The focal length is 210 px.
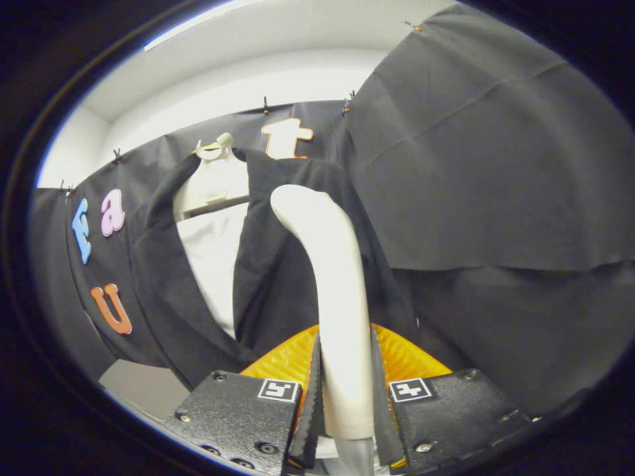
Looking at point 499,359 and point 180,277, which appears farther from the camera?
point 499,359

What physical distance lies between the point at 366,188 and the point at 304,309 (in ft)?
1.931

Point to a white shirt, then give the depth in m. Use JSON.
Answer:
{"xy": [211, 258], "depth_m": 0.268}

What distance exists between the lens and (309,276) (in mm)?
272

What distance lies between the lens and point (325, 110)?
2.645 feet

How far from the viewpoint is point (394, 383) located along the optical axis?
6.0 cm

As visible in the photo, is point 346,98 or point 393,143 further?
point 346,98

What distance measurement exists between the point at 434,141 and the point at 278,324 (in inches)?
20.22

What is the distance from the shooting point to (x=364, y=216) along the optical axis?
329mm

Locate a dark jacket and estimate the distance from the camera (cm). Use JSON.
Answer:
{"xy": [264, 277], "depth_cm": 25.6}

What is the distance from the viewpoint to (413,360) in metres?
0.082

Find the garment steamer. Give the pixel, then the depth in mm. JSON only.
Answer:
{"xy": [334, 297], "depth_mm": 113}

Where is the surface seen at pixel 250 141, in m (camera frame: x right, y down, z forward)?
(-0.288, -0.446, 0.752)

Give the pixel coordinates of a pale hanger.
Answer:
(215, 175)

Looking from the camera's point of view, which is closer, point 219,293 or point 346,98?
point 219,293

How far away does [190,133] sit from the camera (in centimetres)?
70.0

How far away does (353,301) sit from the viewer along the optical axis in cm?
11.1

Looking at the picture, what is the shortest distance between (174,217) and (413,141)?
546 millimetres

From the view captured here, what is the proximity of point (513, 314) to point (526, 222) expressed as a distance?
0.217 meters

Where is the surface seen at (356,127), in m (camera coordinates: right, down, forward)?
(0.134, -0.489, 0.710)

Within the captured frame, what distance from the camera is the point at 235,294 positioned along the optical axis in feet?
0.822
